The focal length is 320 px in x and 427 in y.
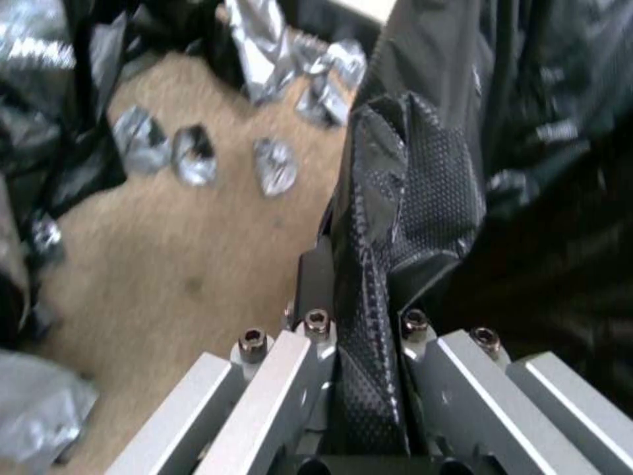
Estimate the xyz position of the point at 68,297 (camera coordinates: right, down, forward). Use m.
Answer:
(-0.228, 0.041, 0.293)

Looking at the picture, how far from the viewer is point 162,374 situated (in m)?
0.295

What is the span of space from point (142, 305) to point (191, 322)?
0.047 m

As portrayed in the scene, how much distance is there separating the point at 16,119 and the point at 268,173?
0.227 m

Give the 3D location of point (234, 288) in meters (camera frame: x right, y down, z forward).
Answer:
(-0.086, 0.039, 0.335)

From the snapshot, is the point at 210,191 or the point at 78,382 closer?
the point at 78,382

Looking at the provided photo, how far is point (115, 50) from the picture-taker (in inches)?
13.27

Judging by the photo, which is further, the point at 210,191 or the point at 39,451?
the point at 210,191

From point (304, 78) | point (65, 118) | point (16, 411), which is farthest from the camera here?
point (304, 78)

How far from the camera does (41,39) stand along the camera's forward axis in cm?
22.9

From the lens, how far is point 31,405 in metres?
0.239

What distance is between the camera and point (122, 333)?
0.976 feet

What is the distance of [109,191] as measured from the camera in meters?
0.330

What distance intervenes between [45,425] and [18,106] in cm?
19.7

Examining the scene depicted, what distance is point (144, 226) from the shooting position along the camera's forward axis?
0.330m

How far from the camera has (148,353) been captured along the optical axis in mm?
298

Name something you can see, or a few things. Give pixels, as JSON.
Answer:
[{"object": "trash bag", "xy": [548, 165]}]

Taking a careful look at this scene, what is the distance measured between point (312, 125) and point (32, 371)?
1.090 ft
